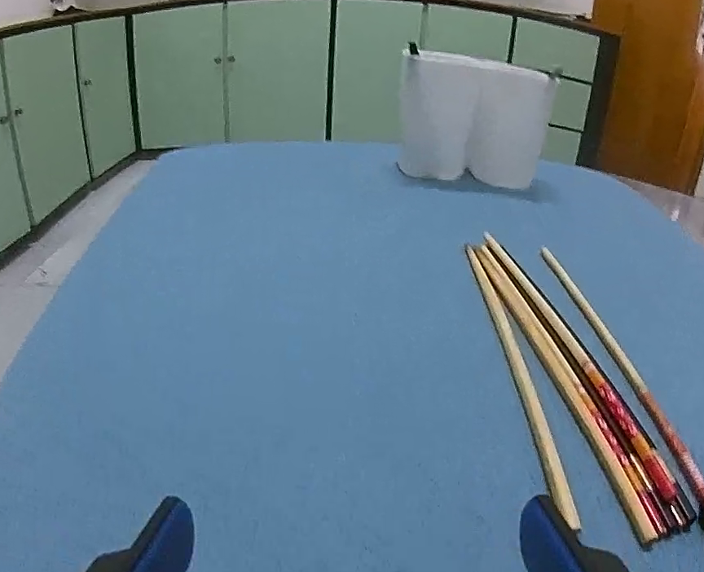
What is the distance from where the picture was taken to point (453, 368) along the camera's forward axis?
0.792ft

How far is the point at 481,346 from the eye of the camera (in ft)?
0.85

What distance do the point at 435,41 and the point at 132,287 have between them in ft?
6.48

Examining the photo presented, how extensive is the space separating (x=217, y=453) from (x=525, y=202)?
0.38 metres

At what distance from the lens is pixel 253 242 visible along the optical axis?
35.0 centimetres

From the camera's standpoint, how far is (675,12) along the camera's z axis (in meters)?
2.04

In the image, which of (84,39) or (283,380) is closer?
(283,380)

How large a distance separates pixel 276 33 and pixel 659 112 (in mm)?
2080

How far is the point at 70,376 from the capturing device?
0.737 ft

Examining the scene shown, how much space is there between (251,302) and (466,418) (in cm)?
13.9

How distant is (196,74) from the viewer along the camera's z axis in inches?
81.56

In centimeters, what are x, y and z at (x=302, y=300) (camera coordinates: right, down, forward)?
(-2.8, 0.8, 28.8)

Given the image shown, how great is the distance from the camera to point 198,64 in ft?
6.72

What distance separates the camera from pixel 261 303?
0.932 feet

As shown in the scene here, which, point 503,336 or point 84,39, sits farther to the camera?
point 84,39

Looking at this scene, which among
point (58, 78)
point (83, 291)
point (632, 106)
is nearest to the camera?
point (83, 291)

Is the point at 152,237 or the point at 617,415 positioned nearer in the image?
the point at 617,415

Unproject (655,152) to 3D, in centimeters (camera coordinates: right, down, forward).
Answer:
(174.9, -86.0, 248.8)

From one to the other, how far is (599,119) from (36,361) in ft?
7.50

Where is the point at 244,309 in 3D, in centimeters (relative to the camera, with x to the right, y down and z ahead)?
(-6.0, 1.2, 27.8)

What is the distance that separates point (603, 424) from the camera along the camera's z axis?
0.21m

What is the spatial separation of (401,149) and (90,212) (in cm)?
163.2

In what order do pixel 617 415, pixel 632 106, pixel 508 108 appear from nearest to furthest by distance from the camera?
pixel 617 415 → pixel 508 108 → pixel 632 106
